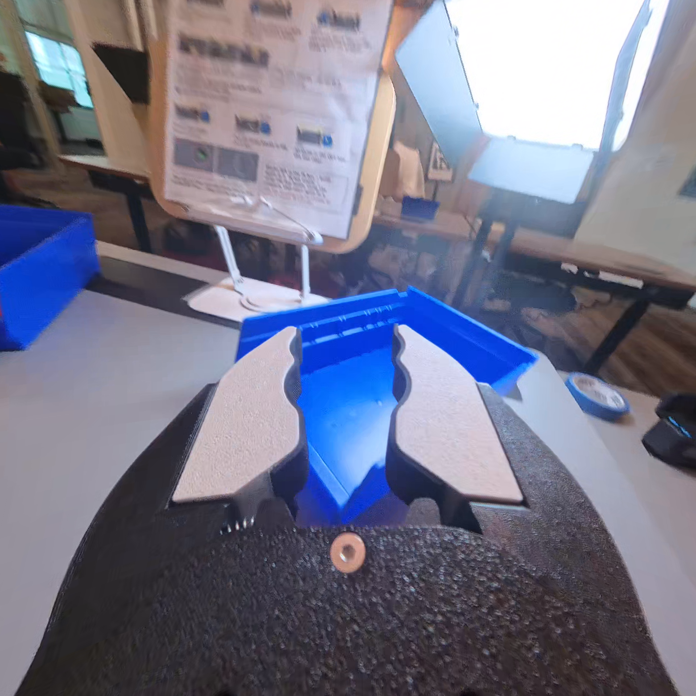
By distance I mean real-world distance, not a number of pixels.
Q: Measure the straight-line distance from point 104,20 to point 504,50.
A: The Euclidean distance from point 104,20 to point 504,50 measures 5.803 m.
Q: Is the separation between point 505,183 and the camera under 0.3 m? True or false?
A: false
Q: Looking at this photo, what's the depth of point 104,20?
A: The estimated depth of point 104,20 from the camera is 3.565 m.
